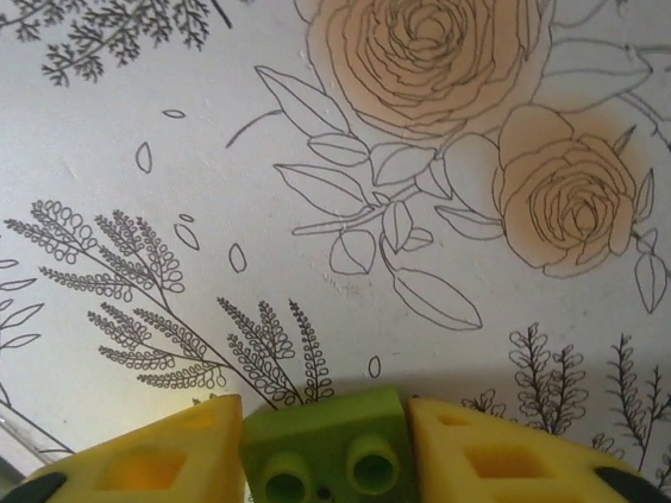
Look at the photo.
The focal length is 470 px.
Work out how far the point at <615, 448> is from the camera's viewpoint. Roughly is fine. 10 centimeters
Find the distance between the lime green brick @ <323, 448> and the camera. Roughly is fine. 8 centimeters
Range to the point at <496, 458>? Roughly is fine. 7 centimeters
Camera-to-point at <361, 214> range? Roughly is fine. 9 centimeters
What distance is the point at <444, 77> from the camera at? Roughly is fine. 8 centimeters
From this vantage point, how far off is the point at <194, 356>? Roughly is fine. 9 centimeters
Has the point at <624, 401> got more than 17 centimeters of space between it and the camera? Write 1 for yes and 0 for no. 0
